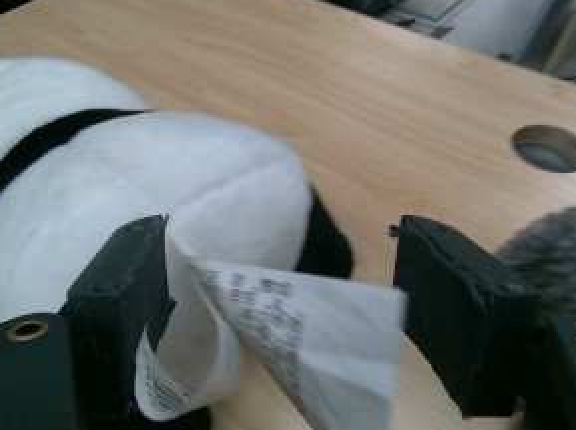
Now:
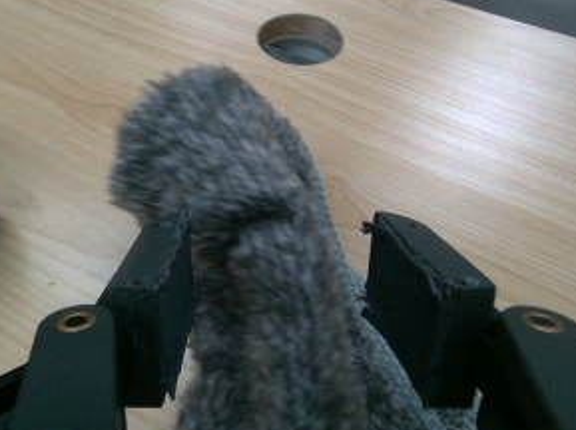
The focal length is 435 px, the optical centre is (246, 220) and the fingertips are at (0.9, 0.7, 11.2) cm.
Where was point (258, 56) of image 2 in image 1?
[513, 161]
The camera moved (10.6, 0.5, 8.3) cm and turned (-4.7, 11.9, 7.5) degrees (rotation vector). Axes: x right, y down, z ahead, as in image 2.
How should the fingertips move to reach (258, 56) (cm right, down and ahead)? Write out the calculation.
Same point in image 1: (513, 161)
Lens distortion: small
With the camera's turn undone = (513, 161) rotated by (4.7, -11.9, -7.5) degrees = (394, 105)
Disparity in x = 394 - 258 = 136 px
Pixels from centre = 394 - 246 = 148 px
Depth = (focal length · move right - pixels from centre · move ahead) / disparity = (435 · 10.6 - 148 · 8.3) / 136 = (4611 - 1228.4) / 136 = 3382.6 / 136 = 24.9 cm
Right of the camera = (x - centre x) · depth / focal length = (258 - 246) · 24.9 / 435 = 0.7 cm
Down from the camera = (y - centre y) · depth / focal length = (56 - 220) · 24.9 / 435 = -9.4 cm
From the fingertips = (right, down, depth) - fingertips = (0.7, -9.4, 24.9) - (0.9, 0.7, 11.2) = (-0.2, -10.1, 13.7) cm
Would closing now pinch that exact spot? no
